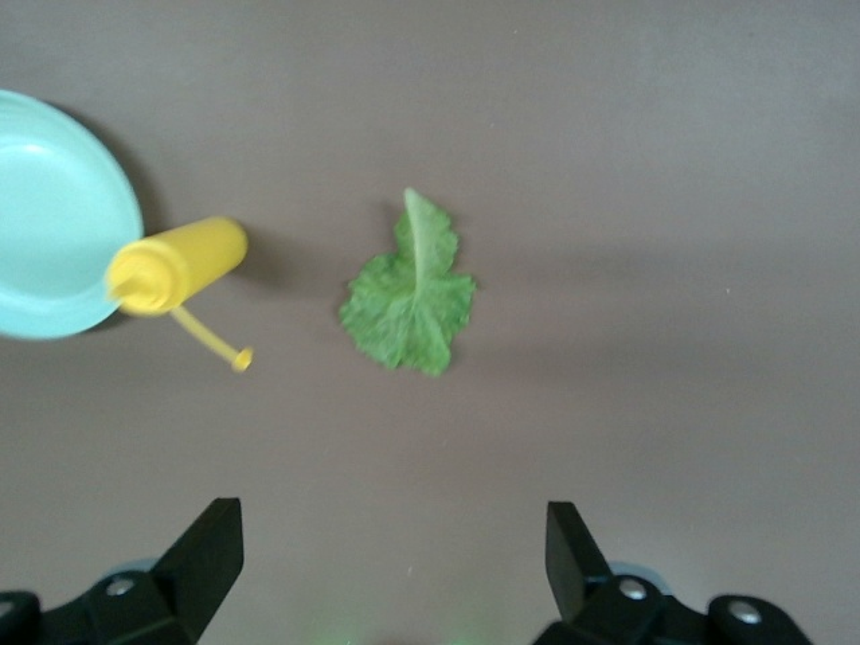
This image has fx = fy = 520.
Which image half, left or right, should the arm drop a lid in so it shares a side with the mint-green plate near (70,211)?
left
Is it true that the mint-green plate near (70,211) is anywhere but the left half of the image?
no
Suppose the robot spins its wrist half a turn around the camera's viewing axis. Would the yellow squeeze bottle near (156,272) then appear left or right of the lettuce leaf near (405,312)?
right
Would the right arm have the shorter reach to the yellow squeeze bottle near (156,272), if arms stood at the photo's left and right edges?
no
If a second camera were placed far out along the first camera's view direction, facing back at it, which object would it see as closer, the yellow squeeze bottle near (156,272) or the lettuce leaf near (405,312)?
the lettuce leaf
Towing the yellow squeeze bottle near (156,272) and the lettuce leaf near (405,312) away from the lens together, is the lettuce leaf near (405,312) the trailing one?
no
